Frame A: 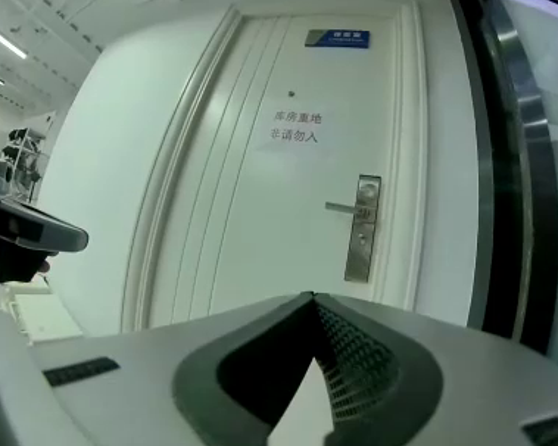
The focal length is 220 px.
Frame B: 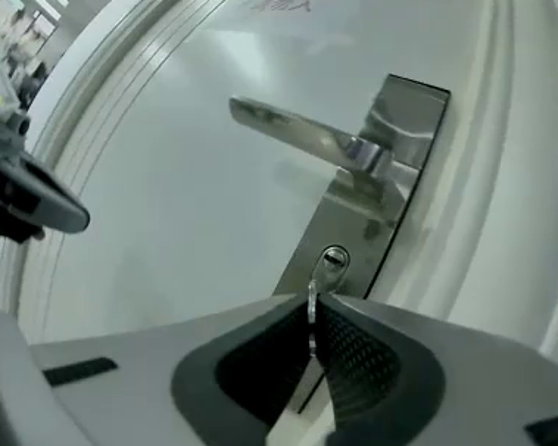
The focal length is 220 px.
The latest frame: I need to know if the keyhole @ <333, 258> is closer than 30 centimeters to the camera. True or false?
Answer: True.
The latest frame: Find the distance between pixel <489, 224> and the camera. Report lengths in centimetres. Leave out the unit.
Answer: 11.3
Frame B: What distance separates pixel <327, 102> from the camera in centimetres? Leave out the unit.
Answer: 21.5
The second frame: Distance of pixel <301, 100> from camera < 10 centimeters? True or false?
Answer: False.
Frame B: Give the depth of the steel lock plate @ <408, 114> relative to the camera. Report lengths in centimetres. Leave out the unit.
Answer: 17.4
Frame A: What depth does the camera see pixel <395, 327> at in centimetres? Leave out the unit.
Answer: 7.4
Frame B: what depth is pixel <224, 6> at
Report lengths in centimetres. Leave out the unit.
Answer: 35.7
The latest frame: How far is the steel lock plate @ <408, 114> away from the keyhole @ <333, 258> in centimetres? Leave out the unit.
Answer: 15.5
